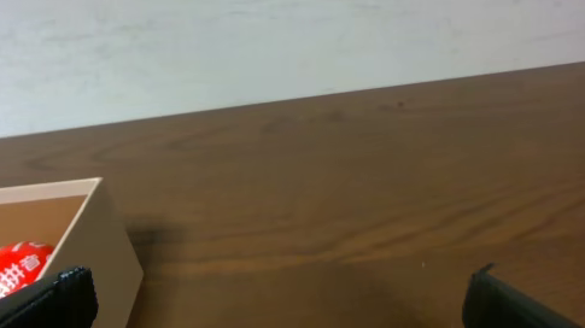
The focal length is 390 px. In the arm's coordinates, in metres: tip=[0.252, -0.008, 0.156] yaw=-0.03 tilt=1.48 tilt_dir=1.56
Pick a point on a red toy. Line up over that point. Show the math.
Red toy: pixel (7, 271)
Going straight down, the gripper lands: below the image
Gap right in the image ≈ -0.183 m
Gap up in the image ≈ 0.108 m
Image right, in the arm's axes = (cos(yaw), sin(yaw)) = (cos(-0.03), sin(-0.03)) = (1.000, -0.030)
Image up, in the arm's axes = (-sin(yaw), cos(yaw)) = (0.030, 1.000)
Move = gap right × image right + gap up × image up = -0.183 × (1.000, -0.030) + 0.108 × (0.030, 1.000) = (-0.180, 0.113) m
Goal = tip + move = (0.252, -0.008) + (-0.180, 0.113) = (0.072, 0.105) m
Distance to move = √((-0.180)² + 0.113²) = 0.213 m
Lined up before moving (within 0.02 m)? 0.213 ≥ 0.02, so no
